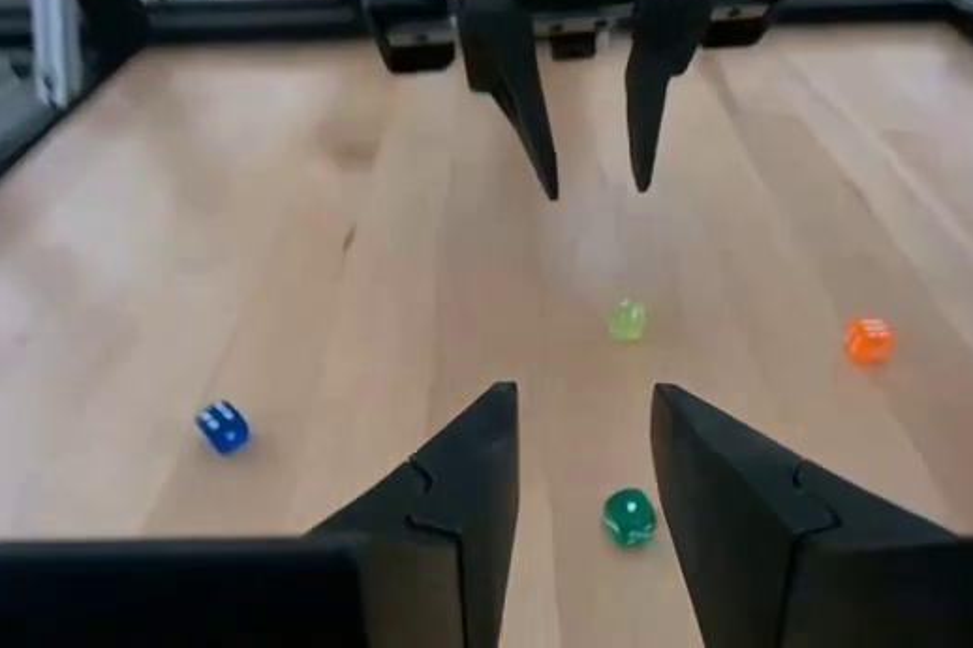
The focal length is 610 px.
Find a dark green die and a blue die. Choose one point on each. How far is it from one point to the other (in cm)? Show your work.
Dark green die: pixel (630, 519), depth ≈ 20.2 cm
Blue die: pixel (224, 429), depth ≈ 22.9 cm
Difference in the image plane ≈ 15.1 cm
Depth difference = 22.9 − 20.2 = 2.7 cm
Distance = √(difference in the image plane² + depth difference²) = √(15.1² + 2.7²) = 15.3 cm
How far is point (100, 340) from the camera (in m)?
0.279
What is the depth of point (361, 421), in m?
0.245
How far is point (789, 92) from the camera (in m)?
0.445
